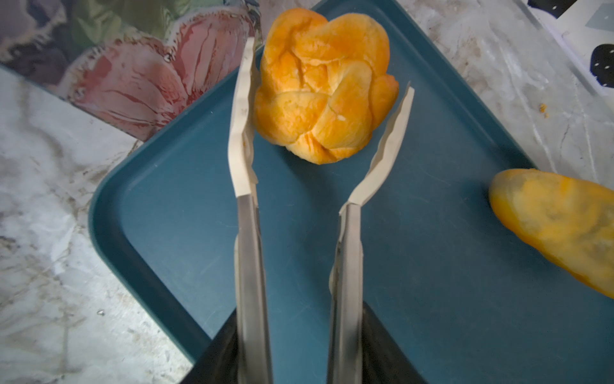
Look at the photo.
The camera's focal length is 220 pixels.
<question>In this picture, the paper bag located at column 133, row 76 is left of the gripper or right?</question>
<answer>left</answer>
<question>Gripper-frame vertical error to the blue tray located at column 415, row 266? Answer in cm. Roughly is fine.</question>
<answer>3 cm down</answer>
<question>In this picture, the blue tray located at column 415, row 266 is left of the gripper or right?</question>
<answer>right</answer>
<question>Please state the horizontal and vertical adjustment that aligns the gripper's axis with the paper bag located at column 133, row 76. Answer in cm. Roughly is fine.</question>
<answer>8 cm left, 9 cm up</answer>
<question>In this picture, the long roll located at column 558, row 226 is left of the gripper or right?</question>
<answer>right</answer>
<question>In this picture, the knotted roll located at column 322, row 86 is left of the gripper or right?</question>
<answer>right</answer>
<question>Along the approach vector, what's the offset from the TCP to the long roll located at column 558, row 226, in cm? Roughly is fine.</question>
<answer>6 cm</answer>
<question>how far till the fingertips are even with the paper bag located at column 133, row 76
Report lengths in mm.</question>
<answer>51 mm</answer>
